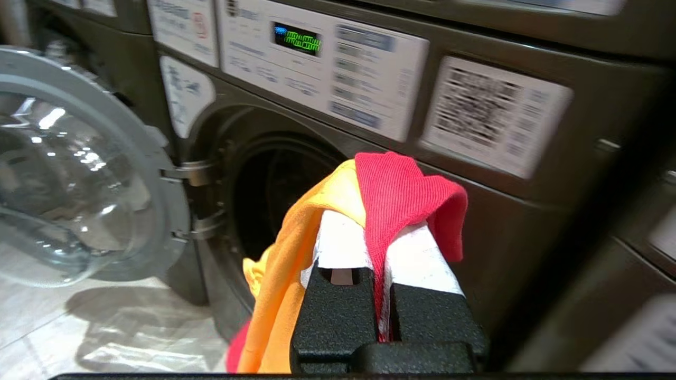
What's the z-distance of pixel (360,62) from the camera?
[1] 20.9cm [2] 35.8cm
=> [2] 35.8cm
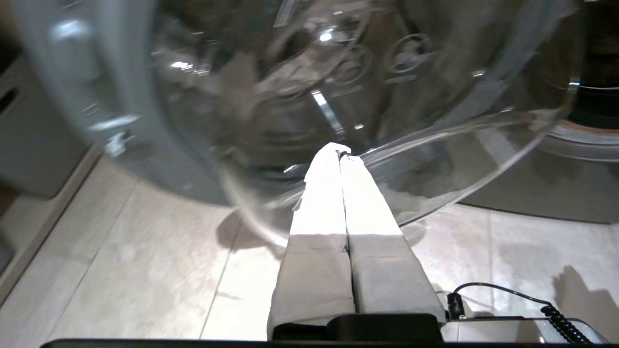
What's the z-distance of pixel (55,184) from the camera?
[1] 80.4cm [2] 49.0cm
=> [1] 80.4cm
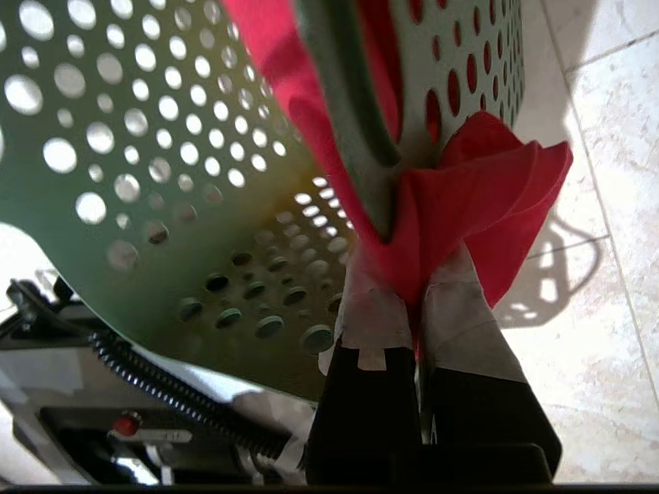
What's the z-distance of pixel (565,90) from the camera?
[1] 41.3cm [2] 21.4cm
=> [1] 41.3cm
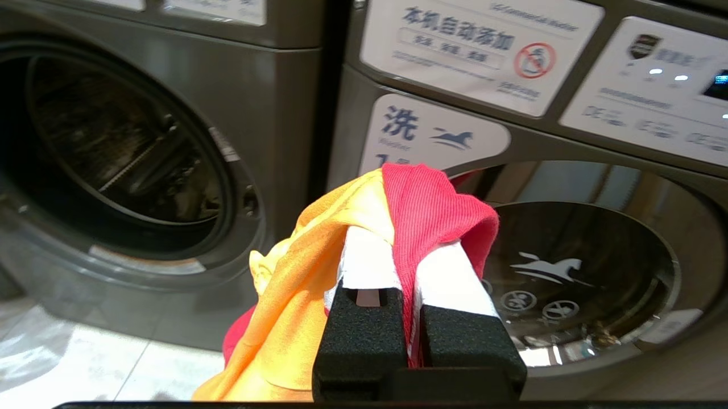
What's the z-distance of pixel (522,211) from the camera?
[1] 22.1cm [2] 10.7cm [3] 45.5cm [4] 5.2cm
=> [3] 45.5cm
